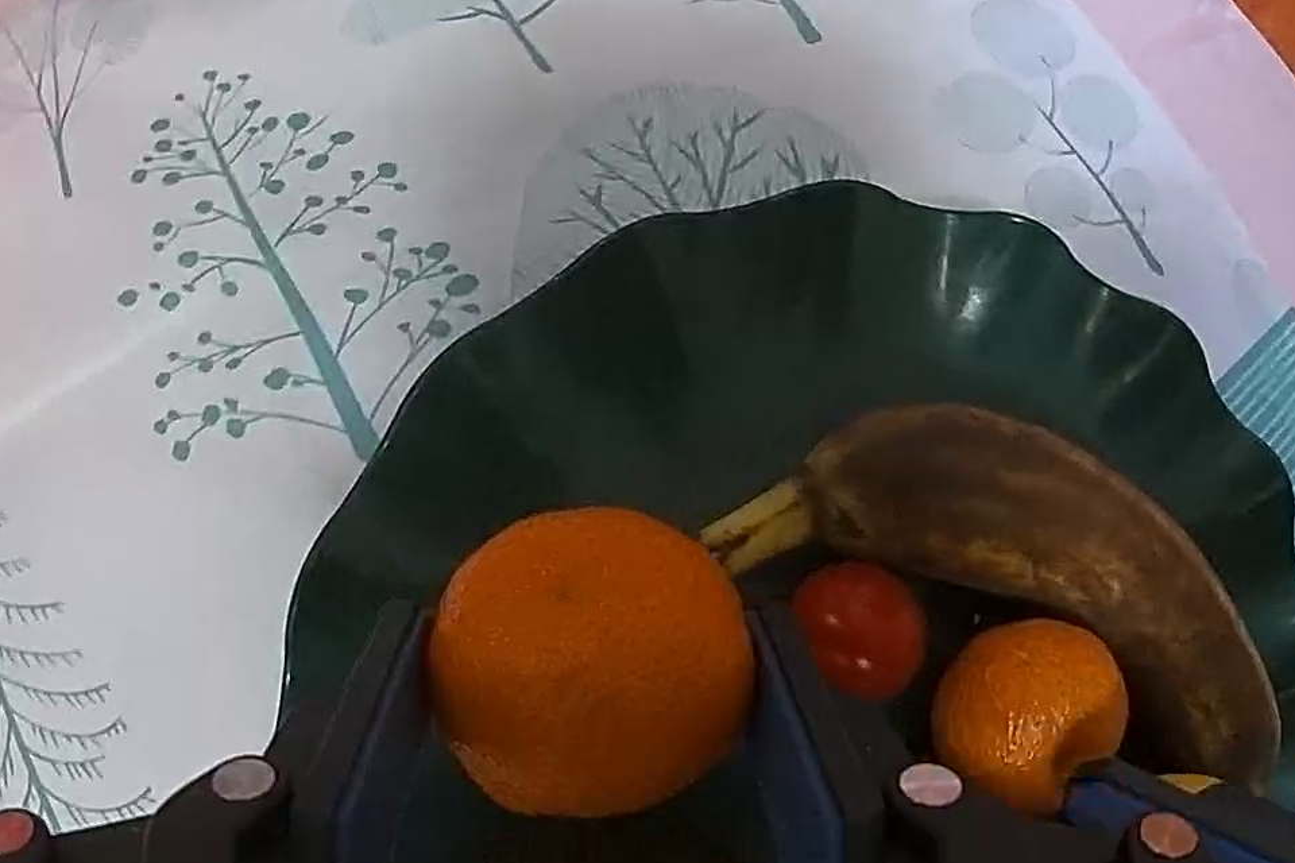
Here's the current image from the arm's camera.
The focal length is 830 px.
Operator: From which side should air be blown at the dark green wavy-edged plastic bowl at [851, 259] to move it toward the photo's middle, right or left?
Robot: right
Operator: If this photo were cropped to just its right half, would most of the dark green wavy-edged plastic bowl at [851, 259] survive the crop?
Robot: yes
